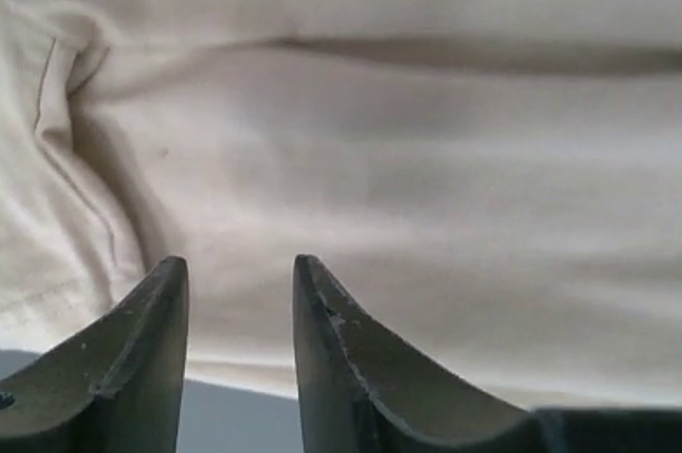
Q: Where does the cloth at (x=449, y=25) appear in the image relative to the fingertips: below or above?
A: above
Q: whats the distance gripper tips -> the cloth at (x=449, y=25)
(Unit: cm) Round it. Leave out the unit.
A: 7
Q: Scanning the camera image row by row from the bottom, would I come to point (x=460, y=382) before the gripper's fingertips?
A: yes
